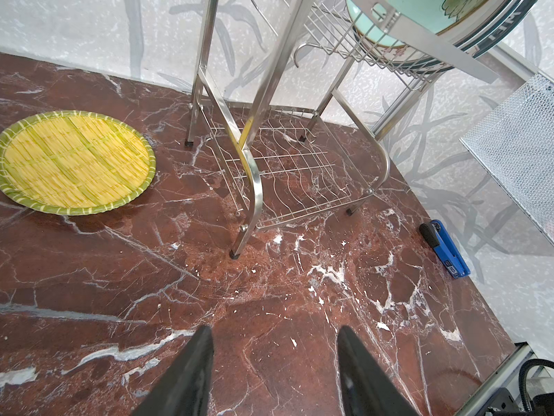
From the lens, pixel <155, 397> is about 6.2 cm away.
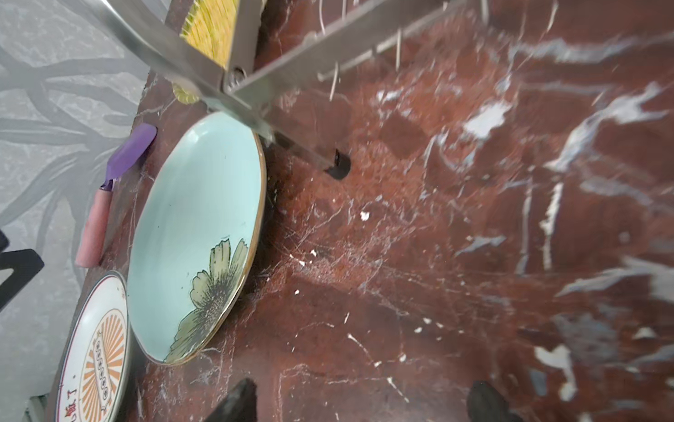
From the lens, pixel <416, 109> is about 17.4 cm away.
